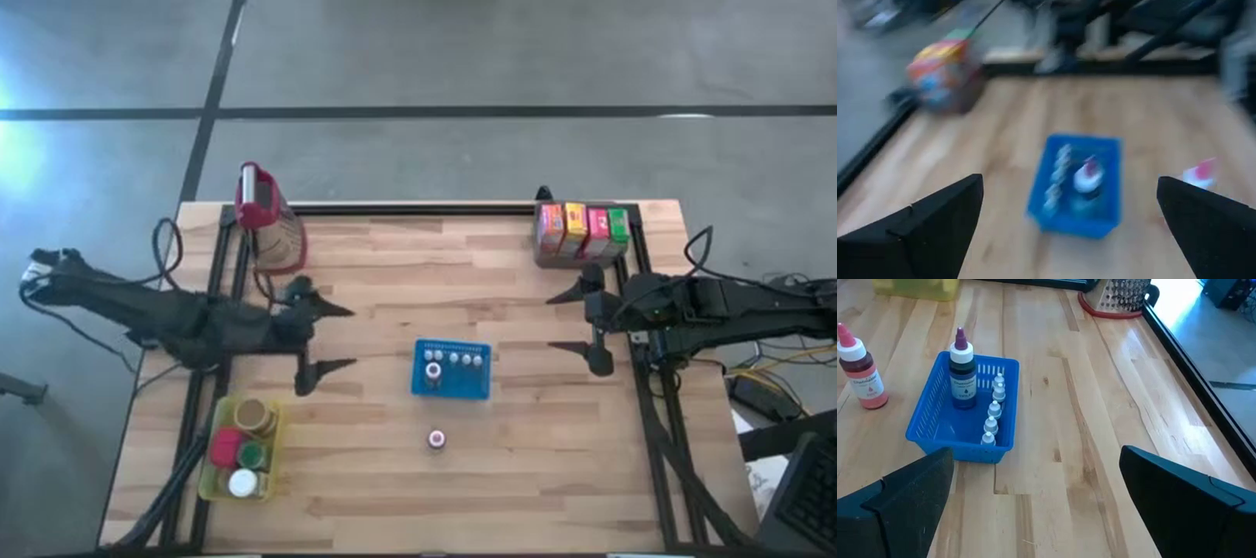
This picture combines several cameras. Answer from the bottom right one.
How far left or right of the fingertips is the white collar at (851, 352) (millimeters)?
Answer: It comes to 199mm left.
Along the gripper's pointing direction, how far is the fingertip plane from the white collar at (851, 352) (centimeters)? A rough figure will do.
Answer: Roughly 19cm.
